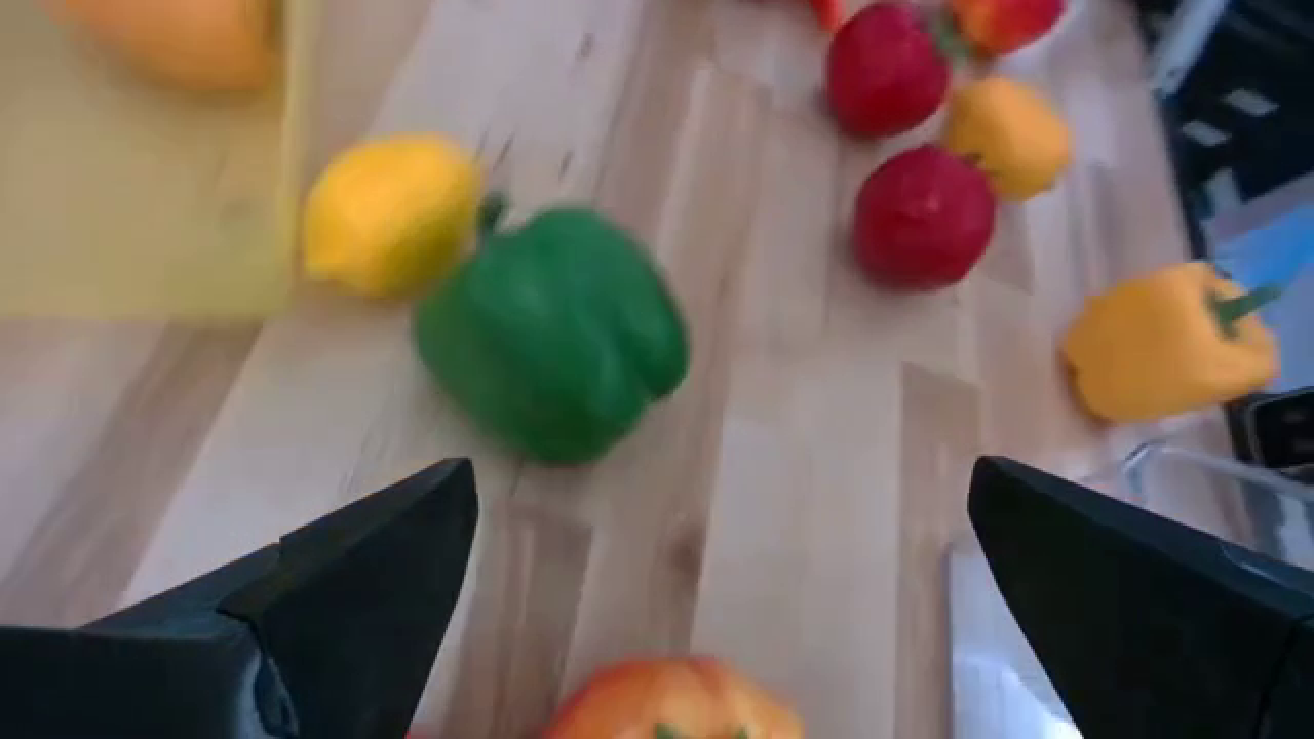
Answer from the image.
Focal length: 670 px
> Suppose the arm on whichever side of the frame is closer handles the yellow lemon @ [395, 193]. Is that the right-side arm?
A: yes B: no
B
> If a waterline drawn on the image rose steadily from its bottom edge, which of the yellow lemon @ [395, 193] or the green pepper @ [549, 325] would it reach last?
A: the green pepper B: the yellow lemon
B
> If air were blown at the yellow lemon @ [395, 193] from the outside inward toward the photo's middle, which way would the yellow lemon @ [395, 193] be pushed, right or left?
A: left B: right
B
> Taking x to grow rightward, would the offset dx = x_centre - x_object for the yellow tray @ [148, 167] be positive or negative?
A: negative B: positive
B
